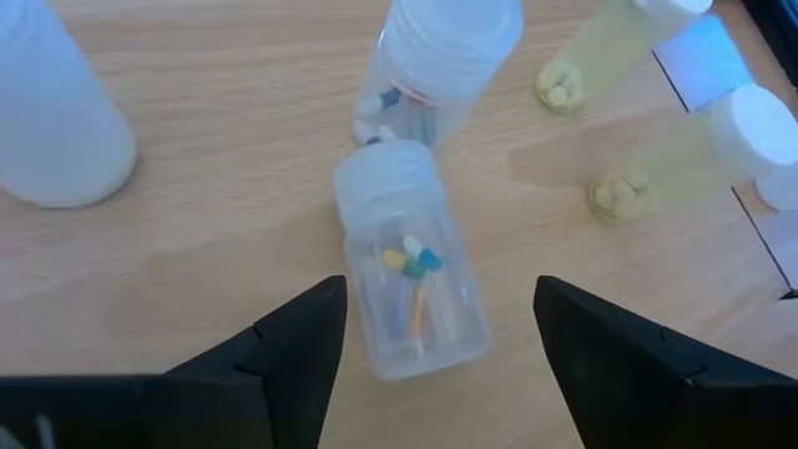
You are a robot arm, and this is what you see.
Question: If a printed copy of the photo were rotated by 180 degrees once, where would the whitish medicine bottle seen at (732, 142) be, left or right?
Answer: Left

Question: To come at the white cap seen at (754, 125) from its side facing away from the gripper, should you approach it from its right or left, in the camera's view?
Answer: Right

